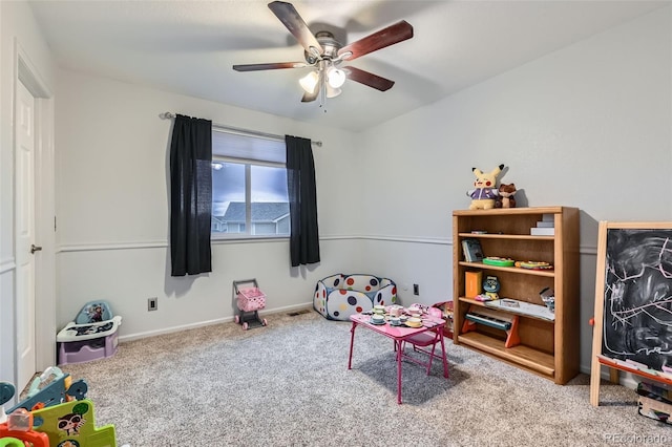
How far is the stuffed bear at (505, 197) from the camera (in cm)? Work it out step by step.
Opposite edges: (506, 183), (506, 208)
True size ≈ 19.8 cm
Size in pixels = 208 − 183 = 25 px
Focal length ≈ 300 px
Distance = focal length × true size ÷ size in pixels = 300 × 19.8 ÷ 25 = 237.6 cm
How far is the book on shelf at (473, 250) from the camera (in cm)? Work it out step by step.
Opposite edges: (472, 237), (472, 262)
True size ≈ 21.8 cm
Size in pixels = 262 − 237 = 25 px
Distance = focal length × true size ÷ size in pixels = 300 × 21.8 ÷ 25 = 261.6 cm
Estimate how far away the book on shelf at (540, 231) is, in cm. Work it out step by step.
Opposite edges: (530, 231), (554, 231)
True size ≈ 17.5 cm
Size in pixels = 554 − 530 = 24 px
Distance = focal length × true size ÷ size in pixels = 300 × 17.5 ÷ 24 = 218.8 cm
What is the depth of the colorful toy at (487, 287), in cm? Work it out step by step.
Opposite edges: (487, 275), (487, 301)
True size ≈ 22.6 cm
Size in pixels = 301 − 275 = 26 px
Distance = focal length × true size ÷ size in pixels = 300 × 22.6 ÷ 26 = 260.8 cm
